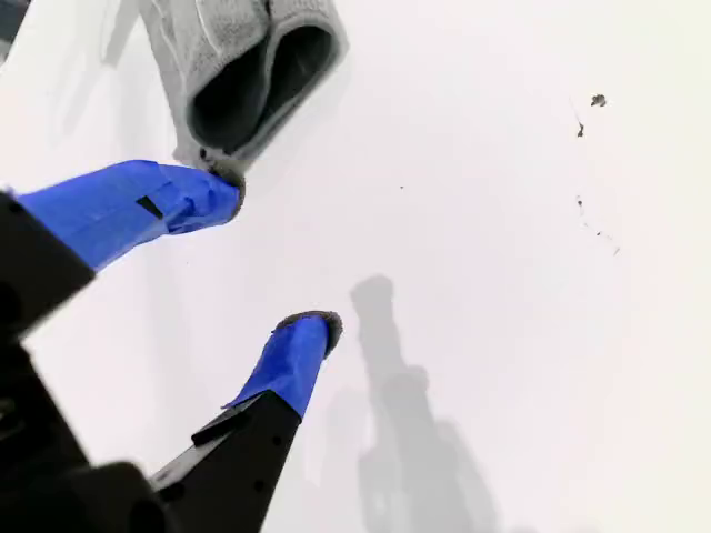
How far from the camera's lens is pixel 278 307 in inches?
8.29

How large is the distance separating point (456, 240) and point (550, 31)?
2.61 inches

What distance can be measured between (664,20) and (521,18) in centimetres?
4.0

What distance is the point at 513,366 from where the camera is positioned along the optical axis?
0.482 feet

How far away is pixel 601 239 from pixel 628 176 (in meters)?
0.017

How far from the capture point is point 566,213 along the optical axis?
140mm

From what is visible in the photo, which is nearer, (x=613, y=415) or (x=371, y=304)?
(x=613, y=415)

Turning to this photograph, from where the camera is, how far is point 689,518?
0.385 ft

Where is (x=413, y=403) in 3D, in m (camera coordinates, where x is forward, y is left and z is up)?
(0.167, -0.018, -0.046)

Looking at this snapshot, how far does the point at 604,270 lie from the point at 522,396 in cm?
4.3

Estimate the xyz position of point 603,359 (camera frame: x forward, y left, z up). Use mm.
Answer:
(132, -64, -25)

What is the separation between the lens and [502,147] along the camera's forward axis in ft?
0.505

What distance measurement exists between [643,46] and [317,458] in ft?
0.564

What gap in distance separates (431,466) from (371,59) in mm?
145

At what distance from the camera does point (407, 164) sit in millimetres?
175

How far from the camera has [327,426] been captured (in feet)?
0.631

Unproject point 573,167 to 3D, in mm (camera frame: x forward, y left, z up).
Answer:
(140, -59, 27)

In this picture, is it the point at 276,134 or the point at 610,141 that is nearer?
the point at 610,141

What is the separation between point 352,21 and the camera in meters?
0.194

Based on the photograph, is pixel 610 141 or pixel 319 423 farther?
pixel 319 423

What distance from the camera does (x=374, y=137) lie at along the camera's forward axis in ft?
0.606
